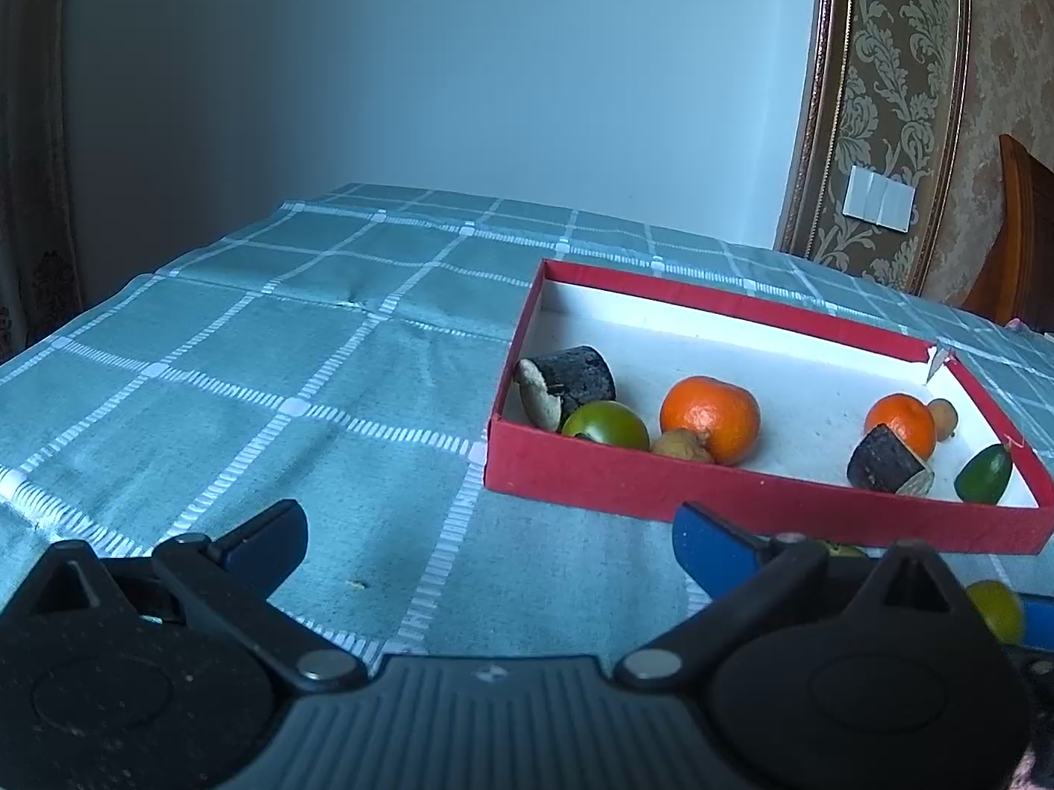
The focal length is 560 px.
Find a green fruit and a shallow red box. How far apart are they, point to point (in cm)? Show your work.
Green fruit: pixel (608, 424), depth ≈ 20.6 cm
Shallow red box: pixel (815, 370), depth ≈ 32.9 cm
Gap in the image plane ≈ 17.5 cm
Depth gap = 32.9 - 20.6 = 12.3 cm
Distance = sqrt(gap in the image plane^2 + depth gap^2) = sqrt(17.5^2 + 12.3^2) = 21.4 cm
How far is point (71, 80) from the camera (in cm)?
64.8
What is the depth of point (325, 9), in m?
0.68
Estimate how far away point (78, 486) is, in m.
0.18
